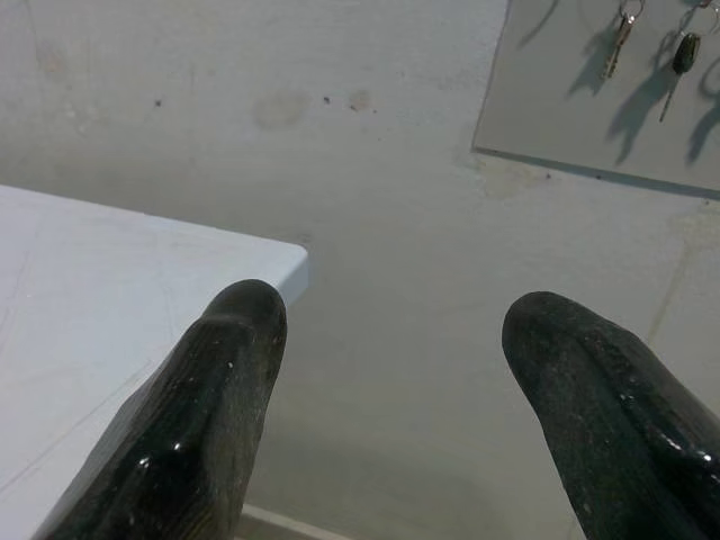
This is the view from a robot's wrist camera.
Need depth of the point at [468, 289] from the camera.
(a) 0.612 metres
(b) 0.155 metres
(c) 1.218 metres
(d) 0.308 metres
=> a
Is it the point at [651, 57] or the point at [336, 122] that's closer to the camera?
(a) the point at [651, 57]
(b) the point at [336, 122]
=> a
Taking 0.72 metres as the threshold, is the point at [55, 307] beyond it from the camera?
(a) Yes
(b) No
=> b
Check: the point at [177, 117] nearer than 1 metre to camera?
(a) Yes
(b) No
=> a
